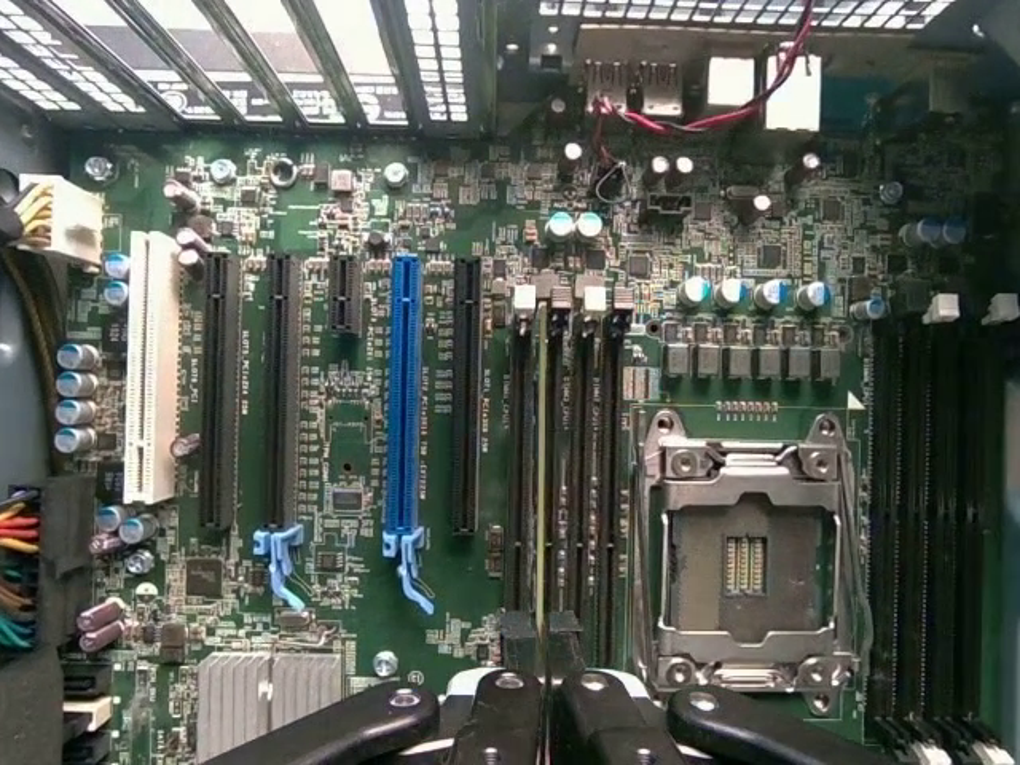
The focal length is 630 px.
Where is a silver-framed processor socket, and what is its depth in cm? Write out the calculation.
Position in the image: (743, 558)
Edge pixels: (634, 549), (859, 554)
Apparent size = √((859 - 634)² + (554 - 549)²) = 225 px
True size ≈ 7.7 cm
Depth = focal length · true size / apparent size = 630 · 7.7 / 225 = 21.6 cm
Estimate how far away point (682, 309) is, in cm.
21.5
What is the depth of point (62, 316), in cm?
20.7
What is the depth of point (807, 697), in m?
0.21
